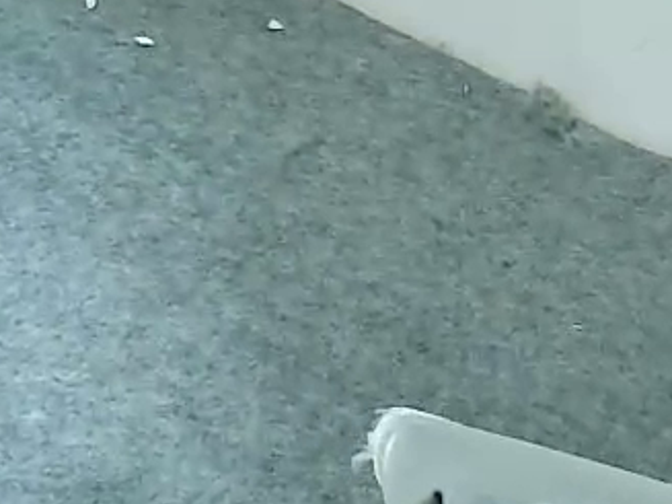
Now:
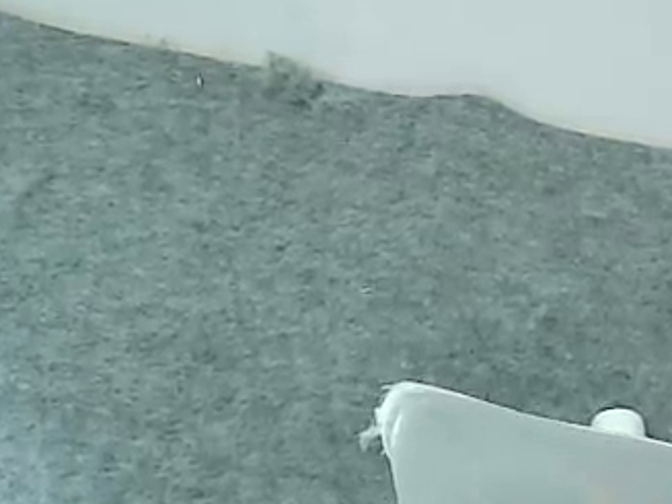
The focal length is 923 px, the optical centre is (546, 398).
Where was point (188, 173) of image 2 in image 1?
[438, 171]
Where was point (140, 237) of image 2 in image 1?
[386, 220]
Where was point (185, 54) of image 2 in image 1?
[459, 61]
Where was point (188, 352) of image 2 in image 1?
[404, 338]
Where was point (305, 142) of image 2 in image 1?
[550, 172]
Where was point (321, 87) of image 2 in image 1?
[575, 123]
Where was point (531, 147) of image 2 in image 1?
out of view
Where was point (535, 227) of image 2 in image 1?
out of view
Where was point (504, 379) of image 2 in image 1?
out of view
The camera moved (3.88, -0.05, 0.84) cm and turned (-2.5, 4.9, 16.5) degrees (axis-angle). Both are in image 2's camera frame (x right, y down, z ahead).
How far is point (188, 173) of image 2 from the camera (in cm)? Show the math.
In image 1: (438, 171)
Lens distortion: small
With the camera's turn undone = (438, 171) rotated by (2.5, -4.9, -16.5) degrees = (288, 177)
Parallax in x = 288 - 188 = 100 px
Pixels from centre = 288 - 546 = -258 px
Depth = (focal length * move right - pixels from centre * move ahead) / parallax = (923 * 3.88 - (-258) * 0.84) / 100 = (3581.24 - (-216.72)) / 100 = 3797.96 / 100 = 38.0 cm
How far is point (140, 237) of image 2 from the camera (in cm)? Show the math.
In image 1: (386, 220)
Lens distortion: small
With the camera's turn undone = (386, 220) rotated by (2.5, -4.9, -16.5) degrees = (251, 240)
Parallax in x = 251 - 140 = 111 px
Pixels from centre = 251 - 546 = -295 px
Depth = (focal length * move right - pixels from centre * move ahead) / parallax = (923 * 3.88 - (-295) * 0.84) / 111 = (3581.24 - (-247.8)) / 111 = 3829.04 / 111 = 34.5 cm
